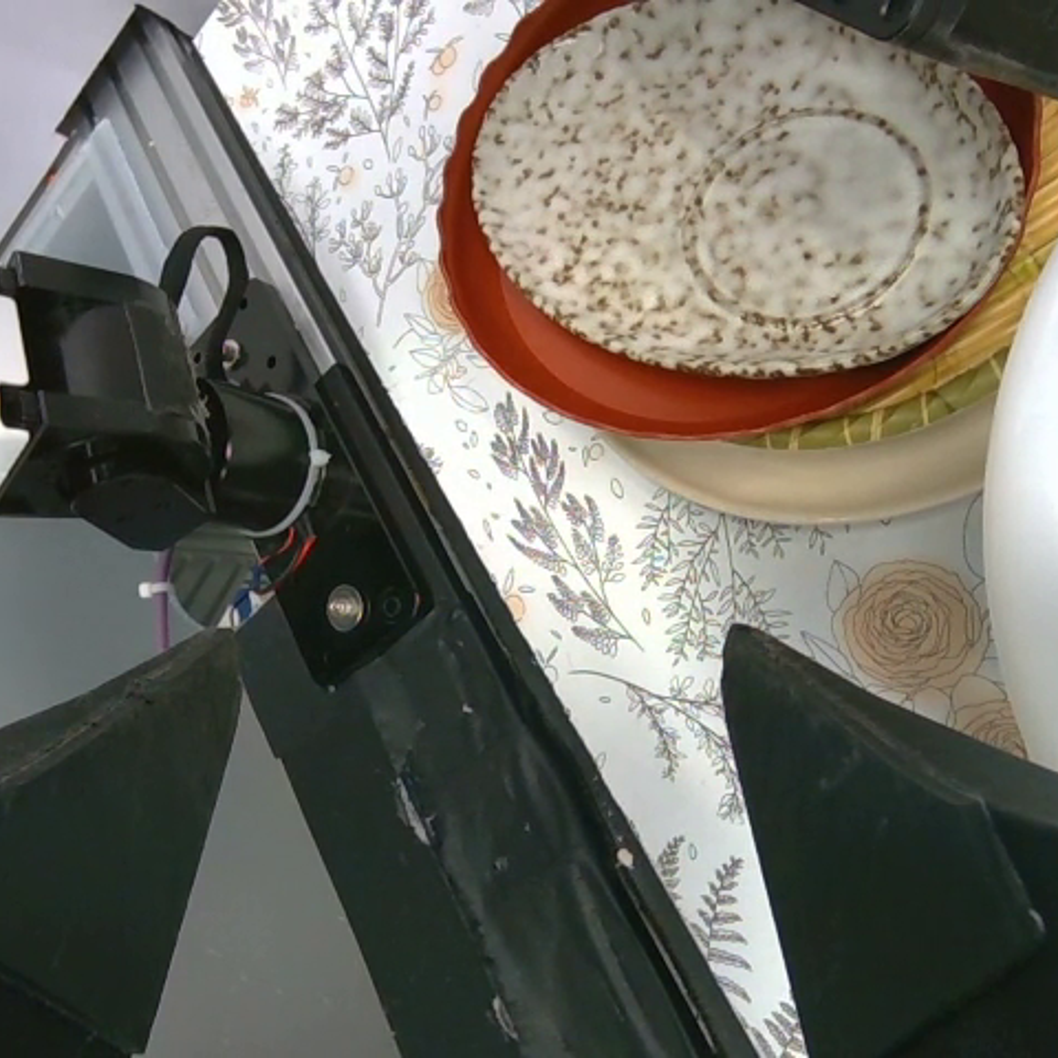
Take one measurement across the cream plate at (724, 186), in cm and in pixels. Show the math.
Actual size ~ 16.4 cm
Edges: (474, 188), (1021, 188)
Size in pixels = 1021 - 474 = 547 px
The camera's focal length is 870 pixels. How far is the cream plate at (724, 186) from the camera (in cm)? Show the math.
Depth = focal length * actual size / size in pixels = 870 * 16.4 / 547 = 26.1 cm
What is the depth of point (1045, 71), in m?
0.18
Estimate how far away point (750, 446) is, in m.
0.26
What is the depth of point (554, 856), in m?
0.32
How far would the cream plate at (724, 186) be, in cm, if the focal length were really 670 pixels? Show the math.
Depth = focal length * actual size / size in pixels = 670 * 16.4 / 547 = 20.1 cm
